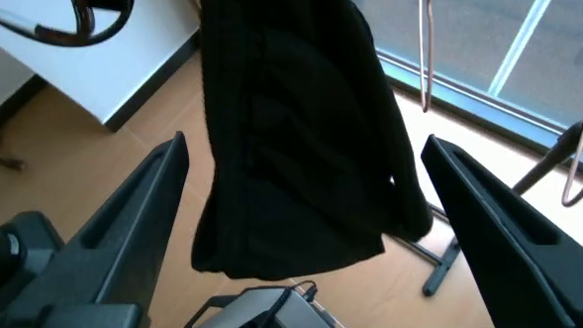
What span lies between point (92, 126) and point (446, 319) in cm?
193.3

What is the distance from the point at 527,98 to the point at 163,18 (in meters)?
1.683

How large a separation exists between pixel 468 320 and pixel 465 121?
0.747 meters

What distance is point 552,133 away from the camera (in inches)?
46.59

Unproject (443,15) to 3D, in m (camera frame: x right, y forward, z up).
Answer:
(0.518, 1.094, 0.505)

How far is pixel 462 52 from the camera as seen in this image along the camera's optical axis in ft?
3.858

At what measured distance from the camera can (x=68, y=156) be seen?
5.652ft

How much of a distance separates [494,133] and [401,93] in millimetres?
400

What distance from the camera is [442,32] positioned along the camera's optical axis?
1157mm

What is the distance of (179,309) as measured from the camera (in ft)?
4.163

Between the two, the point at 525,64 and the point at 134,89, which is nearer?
the point at 525,64

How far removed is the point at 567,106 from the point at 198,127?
4.926ft

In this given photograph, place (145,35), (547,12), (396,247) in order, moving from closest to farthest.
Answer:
(547,12), (396,247), (145,35)

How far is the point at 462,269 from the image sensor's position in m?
1.109

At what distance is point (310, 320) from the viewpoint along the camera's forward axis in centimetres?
92.9

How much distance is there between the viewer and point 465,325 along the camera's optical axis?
3.417ft

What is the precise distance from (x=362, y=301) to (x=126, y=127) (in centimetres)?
146.5

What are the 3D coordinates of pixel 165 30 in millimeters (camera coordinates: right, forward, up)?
(-681, 1706, 724)

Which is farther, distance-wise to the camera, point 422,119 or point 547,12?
point 422,119

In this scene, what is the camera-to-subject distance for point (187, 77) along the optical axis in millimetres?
1795

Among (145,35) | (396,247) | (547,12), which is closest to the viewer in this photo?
(547,12)

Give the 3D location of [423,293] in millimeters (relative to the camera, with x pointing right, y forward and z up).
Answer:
(449, 1105, -444)

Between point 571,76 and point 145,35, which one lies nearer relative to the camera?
point 571,76
